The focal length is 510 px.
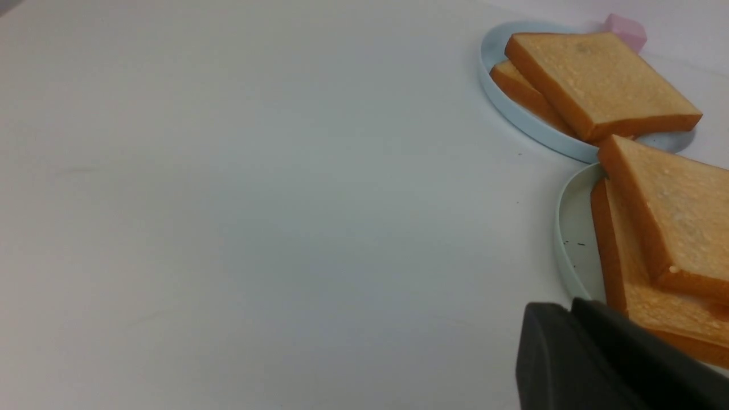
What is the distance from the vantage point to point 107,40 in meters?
0.349

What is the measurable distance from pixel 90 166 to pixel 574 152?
306mm

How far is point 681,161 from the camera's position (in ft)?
1.081

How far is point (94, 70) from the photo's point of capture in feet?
1.066

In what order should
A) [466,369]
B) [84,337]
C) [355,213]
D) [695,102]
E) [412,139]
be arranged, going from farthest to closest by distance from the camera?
[695,102] > [412,139] > [355,213] > [466,369] > [84,337]

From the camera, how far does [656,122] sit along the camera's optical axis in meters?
0.378

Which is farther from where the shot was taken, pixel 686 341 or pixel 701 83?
pixel 701 83

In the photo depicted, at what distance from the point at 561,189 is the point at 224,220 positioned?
0.203 m

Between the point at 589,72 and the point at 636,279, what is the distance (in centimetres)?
19.1

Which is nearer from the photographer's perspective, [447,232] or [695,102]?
[447,232]

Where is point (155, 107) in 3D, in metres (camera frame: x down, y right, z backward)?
(-0.063, -0.129, -0.315)

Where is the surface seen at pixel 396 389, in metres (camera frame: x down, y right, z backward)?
(0.078, 0.013, -0.226)

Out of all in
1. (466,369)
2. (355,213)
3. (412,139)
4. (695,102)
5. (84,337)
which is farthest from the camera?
(695,102)

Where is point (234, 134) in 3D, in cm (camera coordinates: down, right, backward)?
(-4.7, -8.1, -31.5)

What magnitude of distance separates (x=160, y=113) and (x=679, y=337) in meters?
0.312

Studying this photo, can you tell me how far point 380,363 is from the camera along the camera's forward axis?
233 millimetres

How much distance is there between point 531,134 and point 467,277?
0.480 feet

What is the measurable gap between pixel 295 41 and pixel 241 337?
0.257 meters

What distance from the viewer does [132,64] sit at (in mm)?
337

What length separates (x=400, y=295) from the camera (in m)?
0.261

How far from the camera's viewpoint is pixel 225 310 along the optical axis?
0.233m

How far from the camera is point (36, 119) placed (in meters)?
0.285

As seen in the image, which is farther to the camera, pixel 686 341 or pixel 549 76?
pixel 549 76
